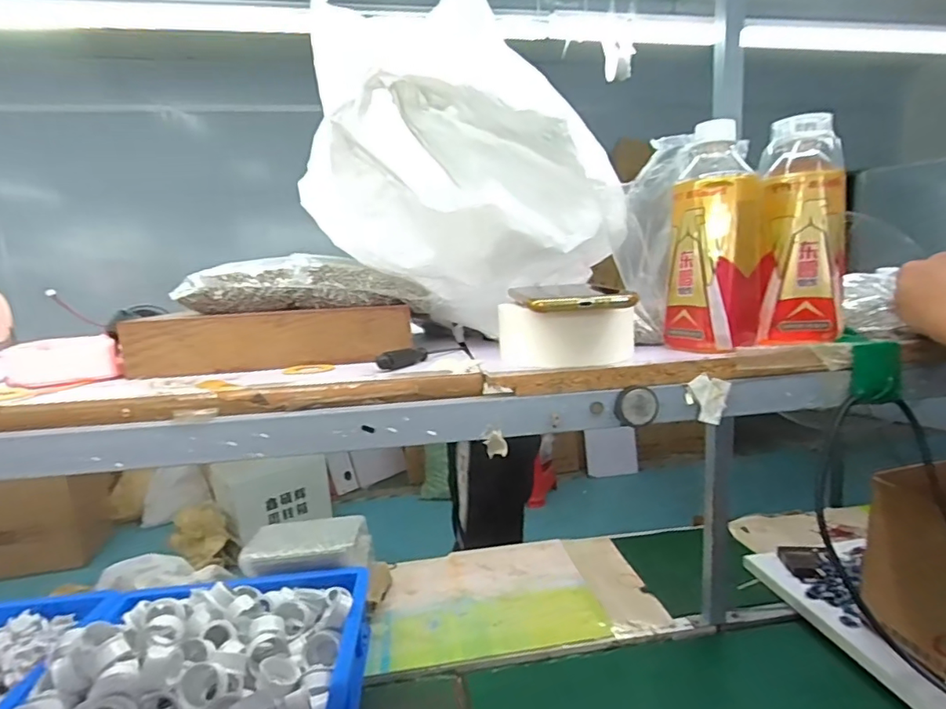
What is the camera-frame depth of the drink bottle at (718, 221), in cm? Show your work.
Edge pixels: (725, 119), (708, 352)
Real size across the view ≈ 19.5 cm
Size in pixels = √((725 - 708)² + (352 - 119)²) = 234 px
Focal length ≈ 530 px
Depth = focal length · real size / size in pixels = 530 · 19.5 / 234 = 44.2 cm
